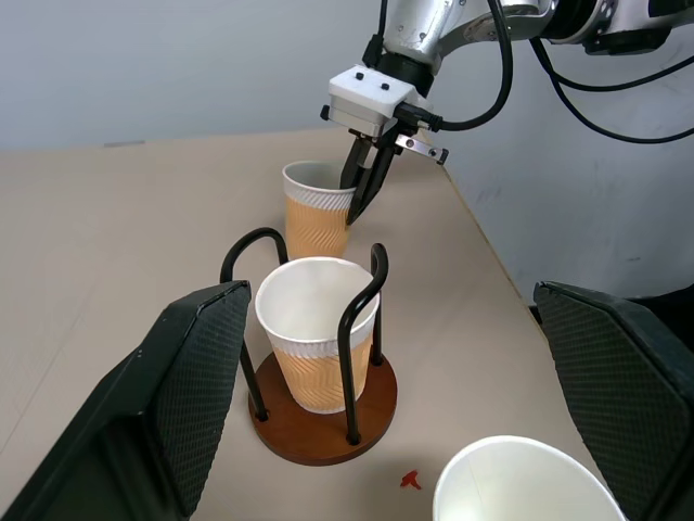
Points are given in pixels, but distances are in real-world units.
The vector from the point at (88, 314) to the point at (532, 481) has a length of 37.3 centimeters.
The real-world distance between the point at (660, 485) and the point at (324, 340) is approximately 18.0 centimeters.
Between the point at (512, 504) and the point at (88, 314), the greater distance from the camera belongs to the point at (88, 314).
